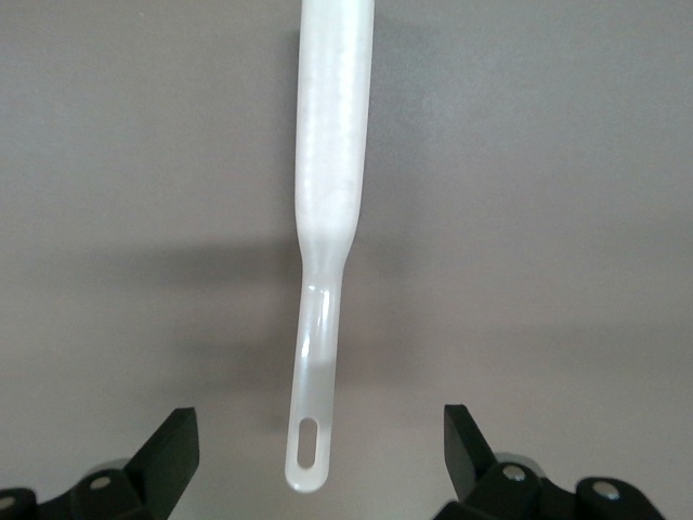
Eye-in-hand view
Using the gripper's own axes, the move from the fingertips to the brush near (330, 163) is 0.2 centimeters right, 10.5 centimeters up and 7.2 centimeters forward.
